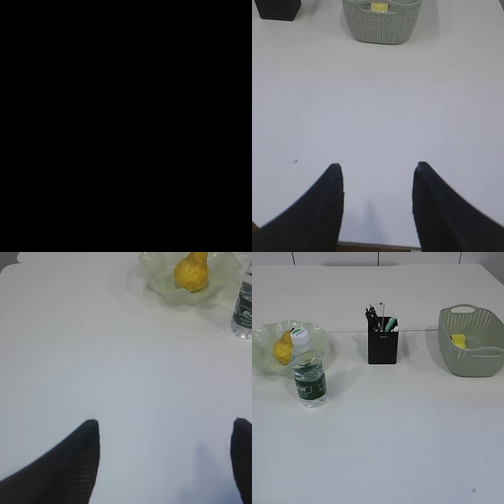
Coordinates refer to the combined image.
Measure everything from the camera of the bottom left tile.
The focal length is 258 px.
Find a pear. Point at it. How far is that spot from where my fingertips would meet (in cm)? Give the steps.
Where the fingertips would meet: pixel (165, 437), depth: about 12.0 cm
Pear: pixel (191, 272), depth: about 51.5 cm
Forward = object depth - fingertip depth = 51.5 - 12.0 = 39.5 cm
Right of the fingertips: about 6.1 cm
Down from the fingertips: about -22.5 cm
Straight-line distance = sqrt(forward^2 + right^2 + down^2) = sqrt(39.5^2 + 6.1^2 + (-22.5)^2) = 45.9 cm
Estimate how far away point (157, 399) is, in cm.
39.1
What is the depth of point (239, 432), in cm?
10.6
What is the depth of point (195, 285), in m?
0.535
